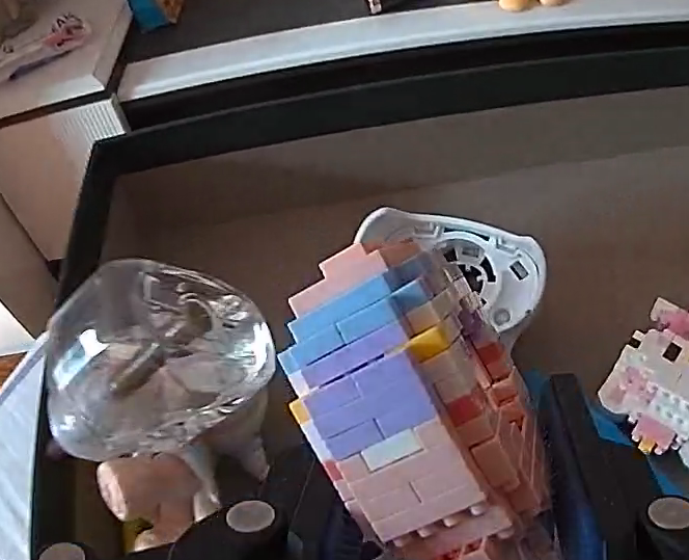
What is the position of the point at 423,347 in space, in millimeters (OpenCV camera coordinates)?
(10, 9, 83)

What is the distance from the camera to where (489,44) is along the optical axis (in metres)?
0.864

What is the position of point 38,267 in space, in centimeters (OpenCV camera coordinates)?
(-59.1, -1.4, 113.2)

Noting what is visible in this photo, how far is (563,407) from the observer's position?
10.0cm

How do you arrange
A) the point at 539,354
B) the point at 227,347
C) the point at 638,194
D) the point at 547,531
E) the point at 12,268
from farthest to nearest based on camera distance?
the point at 12,268 → the point at 638,194 → the point at 539,354 → the point at 227,347 → the point at 547,531

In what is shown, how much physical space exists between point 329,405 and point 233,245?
17.2 cm

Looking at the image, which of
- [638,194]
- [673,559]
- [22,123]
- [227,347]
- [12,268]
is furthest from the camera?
[12,268]

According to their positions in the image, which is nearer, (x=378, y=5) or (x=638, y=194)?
(x=638, y=194)

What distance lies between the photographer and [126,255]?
0.227 meters

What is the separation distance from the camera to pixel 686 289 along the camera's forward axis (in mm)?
209

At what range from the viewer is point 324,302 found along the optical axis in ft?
0.296

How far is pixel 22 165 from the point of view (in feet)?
3.144

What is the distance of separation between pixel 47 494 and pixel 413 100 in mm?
175

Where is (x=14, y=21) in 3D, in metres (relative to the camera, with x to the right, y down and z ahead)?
(-0.629, -0.450, 0.998)

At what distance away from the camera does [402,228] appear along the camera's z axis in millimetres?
180

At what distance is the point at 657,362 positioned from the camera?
0.167 meters

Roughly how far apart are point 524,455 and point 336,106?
16.3 cm

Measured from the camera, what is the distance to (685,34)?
888mm

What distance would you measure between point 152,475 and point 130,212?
119mm

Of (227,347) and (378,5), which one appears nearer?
(227,347)

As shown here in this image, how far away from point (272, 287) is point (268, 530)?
0.158 meters

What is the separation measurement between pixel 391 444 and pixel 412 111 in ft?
0.552

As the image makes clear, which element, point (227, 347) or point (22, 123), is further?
point (22, 123)
